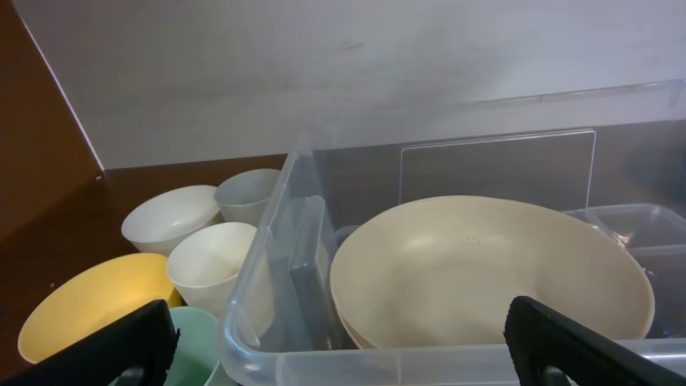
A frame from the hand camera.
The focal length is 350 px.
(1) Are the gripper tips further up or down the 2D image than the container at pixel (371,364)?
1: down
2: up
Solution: 2: up
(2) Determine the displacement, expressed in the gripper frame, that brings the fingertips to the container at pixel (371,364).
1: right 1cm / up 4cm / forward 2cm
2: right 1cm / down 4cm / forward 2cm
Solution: 2: right 1cm / down 4cm / forward 2cm
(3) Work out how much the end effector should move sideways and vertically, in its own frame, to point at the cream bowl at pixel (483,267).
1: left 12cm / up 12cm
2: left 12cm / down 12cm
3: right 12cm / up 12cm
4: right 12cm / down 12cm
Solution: 4: right 12cm / down 12cm
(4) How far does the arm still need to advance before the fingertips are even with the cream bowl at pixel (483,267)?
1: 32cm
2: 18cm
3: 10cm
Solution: 2: 18cm
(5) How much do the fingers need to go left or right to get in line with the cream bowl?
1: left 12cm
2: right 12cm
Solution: 2: right 12cm
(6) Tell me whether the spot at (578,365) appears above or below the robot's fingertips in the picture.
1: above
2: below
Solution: 2: below
